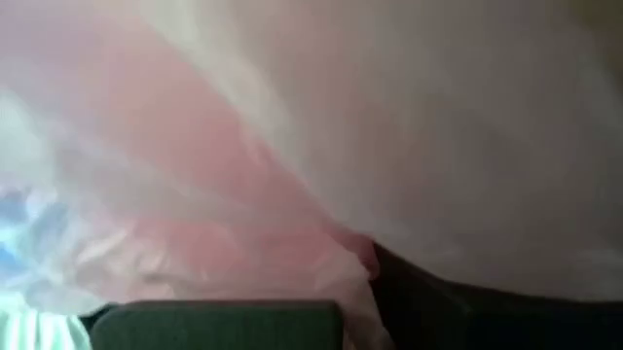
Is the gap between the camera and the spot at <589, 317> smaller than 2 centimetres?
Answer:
No.
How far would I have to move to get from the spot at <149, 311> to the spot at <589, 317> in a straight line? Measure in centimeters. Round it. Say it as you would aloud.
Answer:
Five centimetres.
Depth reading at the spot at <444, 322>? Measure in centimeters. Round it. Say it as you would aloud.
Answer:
Three centimetres.
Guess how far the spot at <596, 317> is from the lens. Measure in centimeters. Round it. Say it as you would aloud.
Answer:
Three centimetres.
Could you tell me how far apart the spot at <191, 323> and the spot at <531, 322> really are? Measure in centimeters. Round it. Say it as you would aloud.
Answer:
Four centimetres.
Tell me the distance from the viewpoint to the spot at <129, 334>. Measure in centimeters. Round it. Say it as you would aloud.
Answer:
Four centimetres.
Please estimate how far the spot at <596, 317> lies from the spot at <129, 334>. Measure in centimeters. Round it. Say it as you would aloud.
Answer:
Five centimetres.
